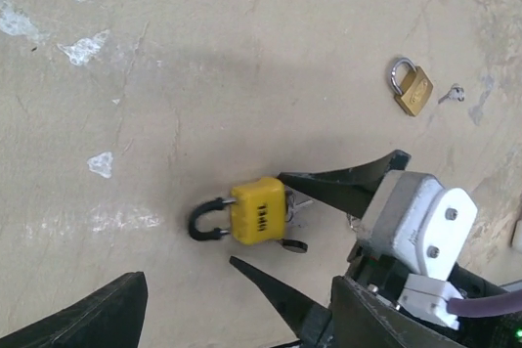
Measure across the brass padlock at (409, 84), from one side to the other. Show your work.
Real size ≈ 3.9 cm
Opposite edges: (395, 99), (423, 70)
Size in pixels = sqrt((423 - 395)^2 + (99 - 70)^2) = 40 px
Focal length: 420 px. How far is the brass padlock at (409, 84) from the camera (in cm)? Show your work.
Distance from the camera = focal length * real size / size in pixels = 420 * 3.9 / 40 = 41.0 cm
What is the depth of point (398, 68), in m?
0.39
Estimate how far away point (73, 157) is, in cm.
26.3
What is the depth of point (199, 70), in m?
0.29
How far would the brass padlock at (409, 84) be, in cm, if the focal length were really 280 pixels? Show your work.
Distance from the camera = focal length * real size / size in pixels = 280 * 3.9 / 40 = 27.3 cm
